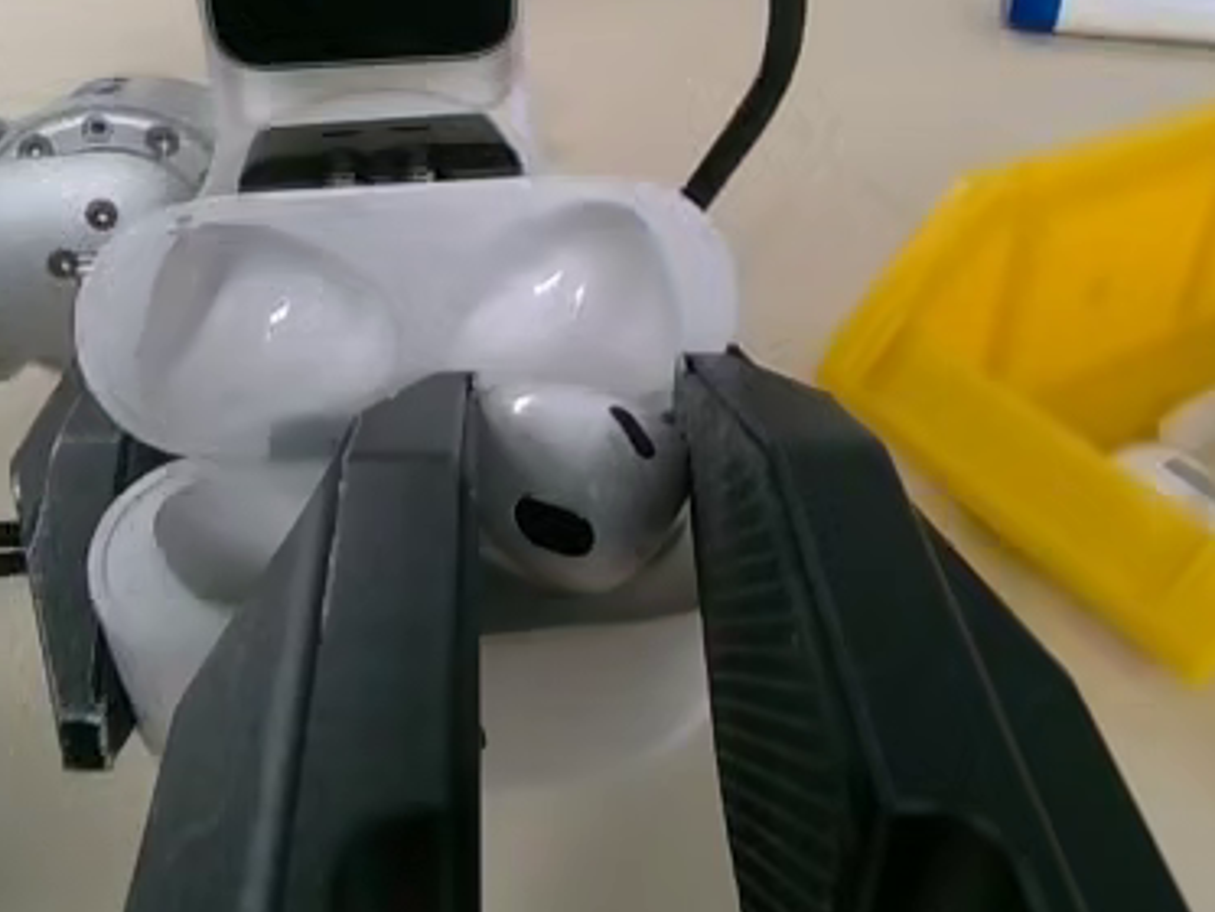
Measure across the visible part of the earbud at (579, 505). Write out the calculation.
Physical size: about 1.5 cm
Edges: (576, 591), (585, 389)
Size in pixels = sqrt((585 - 576)^2 + (591 - 389)^2) = 202 px
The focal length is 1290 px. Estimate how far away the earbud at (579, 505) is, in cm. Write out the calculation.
Distance = focal length * physical size / size in pixels = 1290 * 1.5 / 202 = 9.6 cm
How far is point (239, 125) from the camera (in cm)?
18.2
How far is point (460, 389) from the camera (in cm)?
9.6
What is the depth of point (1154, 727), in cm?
27.0
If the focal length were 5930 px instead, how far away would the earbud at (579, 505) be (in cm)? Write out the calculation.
Distance = focal length * physical size / size in pixels = 5930 * 1.5 / 202 = 44.0 cm
